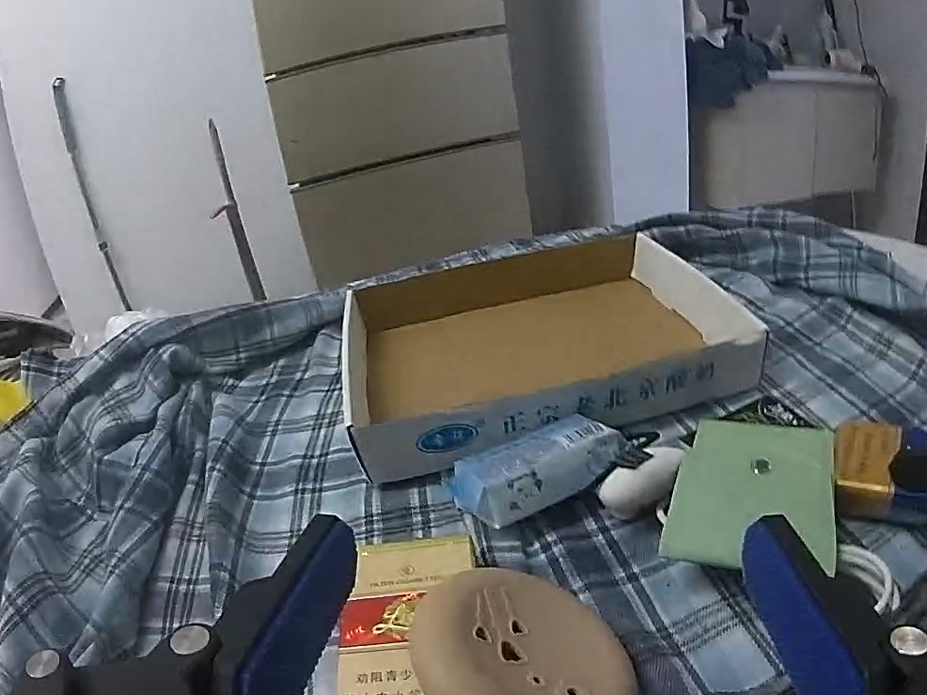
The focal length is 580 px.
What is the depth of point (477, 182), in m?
1.253
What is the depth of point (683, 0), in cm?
125.5
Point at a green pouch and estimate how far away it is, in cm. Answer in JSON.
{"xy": [748, 497], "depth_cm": 23.0}
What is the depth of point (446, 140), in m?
1.183
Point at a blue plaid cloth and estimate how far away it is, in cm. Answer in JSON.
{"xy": [79, 465], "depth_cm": 30.0}
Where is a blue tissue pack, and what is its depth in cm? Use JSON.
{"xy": [540, 477], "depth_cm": 25.5}
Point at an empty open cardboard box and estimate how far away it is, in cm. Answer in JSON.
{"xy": [550, 342], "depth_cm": 41.1}
